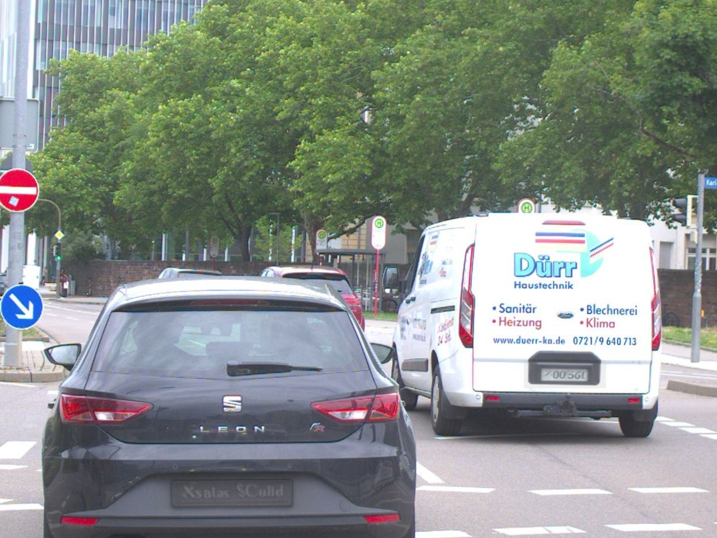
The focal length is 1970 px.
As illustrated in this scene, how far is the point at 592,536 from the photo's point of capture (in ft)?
37.9

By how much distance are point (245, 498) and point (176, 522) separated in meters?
0.31

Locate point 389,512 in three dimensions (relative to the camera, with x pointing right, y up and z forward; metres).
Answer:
(0.13, -1.00, 8.19)

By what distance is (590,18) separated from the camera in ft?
252

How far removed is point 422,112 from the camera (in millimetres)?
75531

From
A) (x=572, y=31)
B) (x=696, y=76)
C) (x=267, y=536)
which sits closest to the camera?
(x=267, y=536)

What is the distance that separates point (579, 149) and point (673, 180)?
3.73 metres

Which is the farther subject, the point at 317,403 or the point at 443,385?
the point at 443,385

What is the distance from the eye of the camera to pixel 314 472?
8146 millimetres

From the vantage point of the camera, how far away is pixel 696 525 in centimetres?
1230

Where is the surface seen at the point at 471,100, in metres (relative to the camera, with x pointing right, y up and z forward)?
(4.30, 6.39, 75.58)

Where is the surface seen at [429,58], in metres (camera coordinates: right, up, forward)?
(2.76, 8.11, 76.60)

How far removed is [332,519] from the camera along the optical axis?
320 inches

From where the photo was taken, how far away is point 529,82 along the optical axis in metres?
73.5

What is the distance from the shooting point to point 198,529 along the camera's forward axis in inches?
321

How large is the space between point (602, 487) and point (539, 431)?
2.00 metres

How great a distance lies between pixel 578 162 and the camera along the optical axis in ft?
233

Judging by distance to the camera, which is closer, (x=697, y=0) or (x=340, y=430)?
(x=340, y=430)

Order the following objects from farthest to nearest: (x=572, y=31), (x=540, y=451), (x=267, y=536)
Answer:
(x=572, y=31) > (x=540, y=451) > (x=267, y=536)

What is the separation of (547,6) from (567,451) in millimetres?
58288

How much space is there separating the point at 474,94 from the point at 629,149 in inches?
288

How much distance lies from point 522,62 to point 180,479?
65.8 meters

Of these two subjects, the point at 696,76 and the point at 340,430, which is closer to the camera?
the point at 340,430
